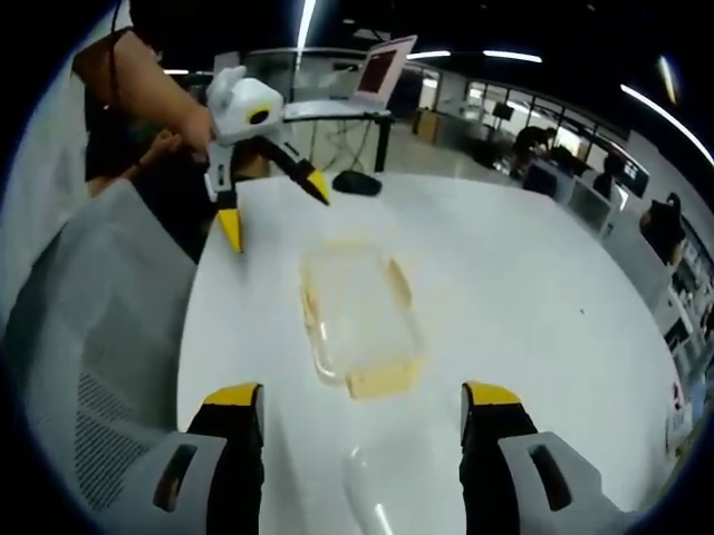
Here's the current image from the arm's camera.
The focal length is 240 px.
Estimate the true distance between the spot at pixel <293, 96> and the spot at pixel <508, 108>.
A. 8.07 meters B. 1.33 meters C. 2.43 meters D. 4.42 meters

D

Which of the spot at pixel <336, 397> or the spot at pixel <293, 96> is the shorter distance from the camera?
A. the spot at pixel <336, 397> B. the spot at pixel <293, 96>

A

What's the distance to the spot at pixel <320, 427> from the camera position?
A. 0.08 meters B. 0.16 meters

B

